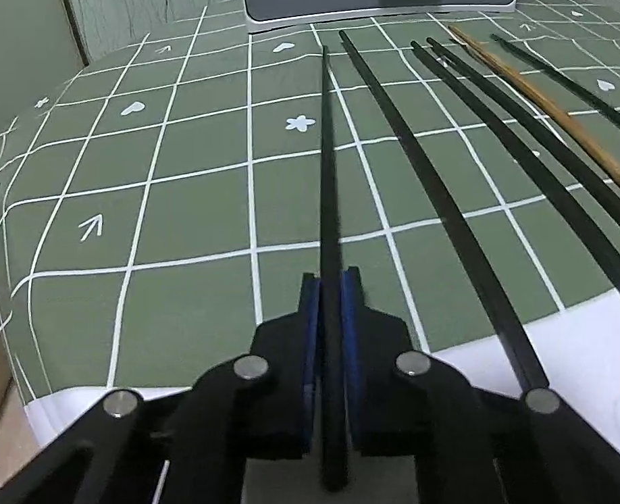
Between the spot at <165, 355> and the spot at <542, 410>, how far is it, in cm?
11 cm.
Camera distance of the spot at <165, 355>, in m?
0.12 m.
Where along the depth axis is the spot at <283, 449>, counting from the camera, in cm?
7 cm.
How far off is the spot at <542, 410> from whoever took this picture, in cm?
6 cm.
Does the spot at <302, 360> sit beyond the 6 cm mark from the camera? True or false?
True.
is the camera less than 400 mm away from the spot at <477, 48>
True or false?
True.
